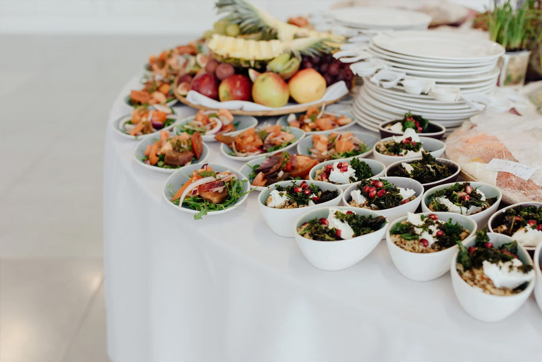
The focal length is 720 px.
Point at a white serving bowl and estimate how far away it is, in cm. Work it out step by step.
Location: (339, 247)
Endpoints: (298, 245), (381, 239)
Size in pixels = sqrt((381 - 298)^2 + (245 - 239)^2) = 83 px
True size ≈ 10.8 cm
Depth = focal length * true size / size in pixels = 720 * 10.8 / 83 = 93.7 cm
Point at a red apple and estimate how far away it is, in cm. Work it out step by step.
Location: (235, 88)
Endpoints: (218, 92), (252, 85)
Size in pixels = sqrt((252 - 218)^2 + (92 - 85)^2) = 35 px
True size ≈ 6.9 cm
Depth = focal length * true size / size in pixels = 720 * 6.9 / 35 = 141.9 cm
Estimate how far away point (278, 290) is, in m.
0.953
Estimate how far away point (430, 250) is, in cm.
92.5
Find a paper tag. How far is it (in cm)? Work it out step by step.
Location: (511, 168)
Endpoints: (488, 163), (533, 172)
Size in pixels = sqrt((533 - 488)^2 + (172 - 163)^2) = 46 px
True size ≈ 6.9 cm
Depth = focal length * true size / size in pixels = 720 * 6.9 / 46 = 108.0 cm
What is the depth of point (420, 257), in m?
0.906
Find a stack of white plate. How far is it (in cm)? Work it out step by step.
Location: (428, 66)
Endpoints: (356, 98), (503, 52)
Size in pixels = sqrt((503 - 356)^2 + (98 - 52)^2) = 154 px
True size ≈ 28.1 cm
Depth = focal length * true size / size in pixels = 720 * 28.1 / 154 = 131.4 cm
